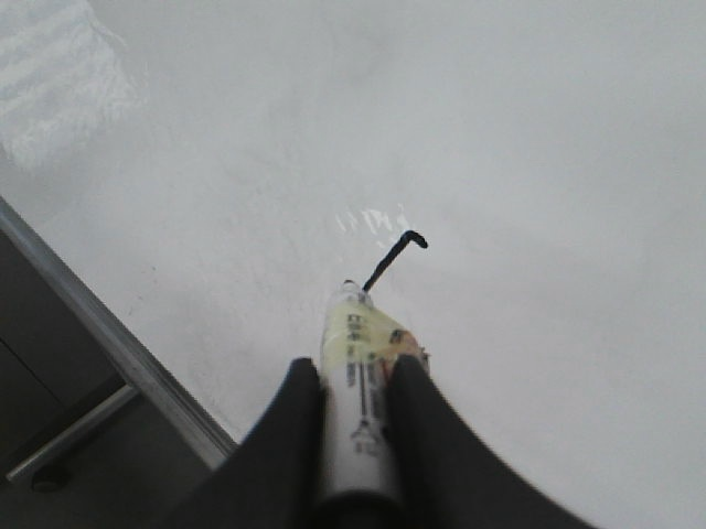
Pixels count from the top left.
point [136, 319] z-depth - 0.316 m
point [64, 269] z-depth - 0.364 m
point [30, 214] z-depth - 0.397 m
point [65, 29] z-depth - 0.389 m
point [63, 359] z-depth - 1.101 m
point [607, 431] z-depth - 0.174 m
